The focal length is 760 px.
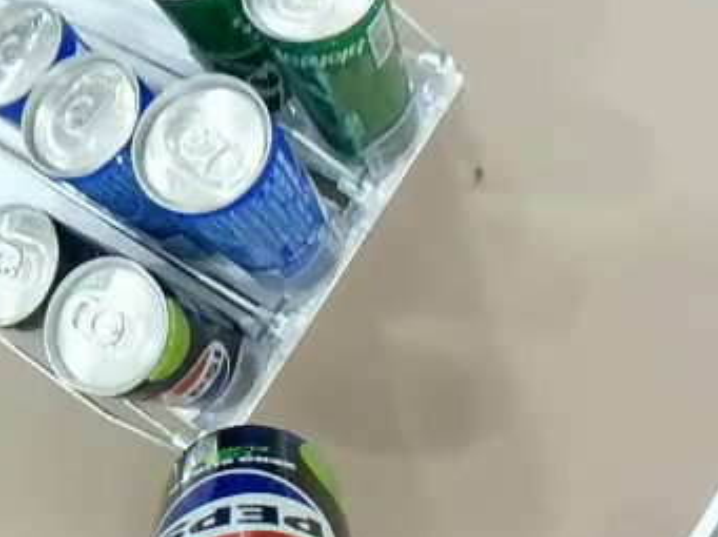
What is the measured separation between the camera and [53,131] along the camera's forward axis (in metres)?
0.272

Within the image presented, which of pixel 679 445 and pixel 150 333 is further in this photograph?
pixel 679 445

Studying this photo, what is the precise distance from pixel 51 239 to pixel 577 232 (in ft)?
0.818

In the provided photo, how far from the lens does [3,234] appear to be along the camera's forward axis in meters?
0.284

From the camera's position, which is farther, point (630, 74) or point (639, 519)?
point (630, 74)

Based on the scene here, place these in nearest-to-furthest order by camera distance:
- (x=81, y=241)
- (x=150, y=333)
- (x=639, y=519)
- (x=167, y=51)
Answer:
(x=150, y=333), (x=81, y=241), (x=639, y=519), (x=167, y=51)

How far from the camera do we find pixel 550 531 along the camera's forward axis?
34.4cm

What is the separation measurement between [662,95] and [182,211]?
0.271 meters

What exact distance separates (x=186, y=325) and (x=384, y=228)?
14.2 cm

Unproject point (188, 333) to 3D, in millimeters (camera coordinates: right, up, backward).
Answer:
(-65, -24, -283)

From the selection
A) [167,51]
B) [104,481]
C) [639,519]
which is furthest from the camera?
[167,51]

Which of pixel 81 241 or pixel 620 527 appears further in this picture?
pixel 620 527

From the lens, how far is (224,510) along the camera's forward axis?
140 mm

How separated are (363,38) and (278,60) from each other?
1.44 inches

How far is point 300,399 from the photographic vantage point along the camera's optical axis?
37.7 cm

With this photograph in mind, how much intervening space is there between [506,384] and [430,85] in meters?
0.156

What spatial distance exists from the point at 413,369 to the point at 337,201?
0.092 m

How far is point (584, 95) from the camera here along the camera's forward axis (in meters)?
0.391

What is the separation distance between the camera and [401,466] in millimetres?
362

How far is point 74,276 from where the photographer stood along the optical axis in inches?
10.70

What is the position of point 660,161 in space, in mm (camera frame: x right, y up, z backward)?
(159, 59, -377)

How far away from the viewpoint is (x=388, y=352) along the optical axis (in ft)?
1.233

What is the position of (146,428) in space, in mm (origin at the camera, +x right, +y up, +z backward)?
(-113, -85, -386)
